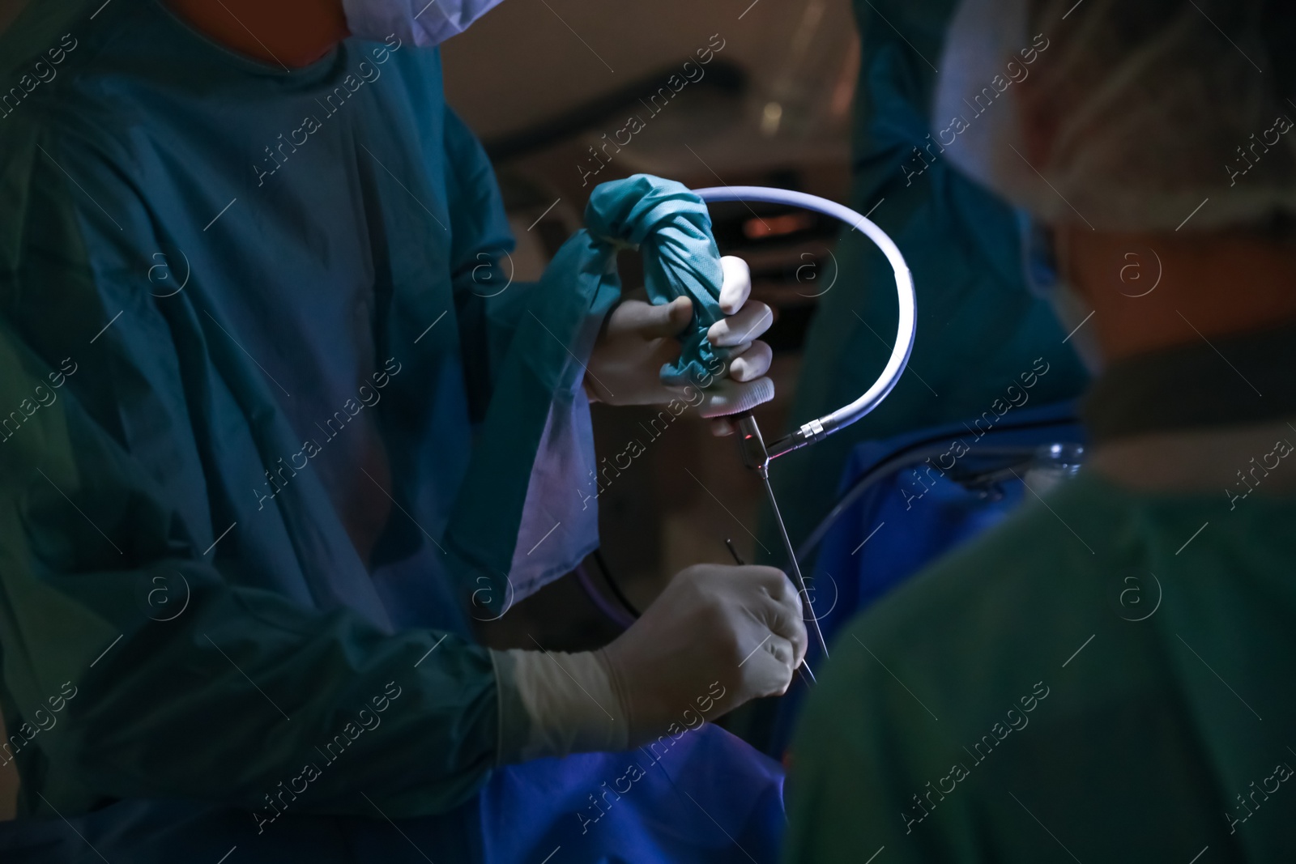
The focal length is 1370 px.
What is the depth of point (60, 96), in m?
0.692
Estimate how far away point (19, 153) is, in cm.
68.2
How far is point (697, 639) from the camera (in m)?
0.750
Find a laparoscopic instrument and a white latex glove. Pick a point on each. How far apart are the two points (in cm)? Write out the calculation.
Laparoscopic instrument: at (846, 412), depth ~ 80.9 cm
White latex glove: at (658, 666), depth ~ 74.6 cm
Offset across the image ~ 17.9 cm
Depth offset = 80.9 - 74.6 = 6.3 cm
Distance = sqrt(offset across the image**2 + depth offset**2) = sqrt(17.9**2 + 6.3**2) = 19.0 cm
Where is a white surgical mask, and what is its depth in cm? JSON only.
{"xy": [1058, 291], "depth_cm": 70.2}
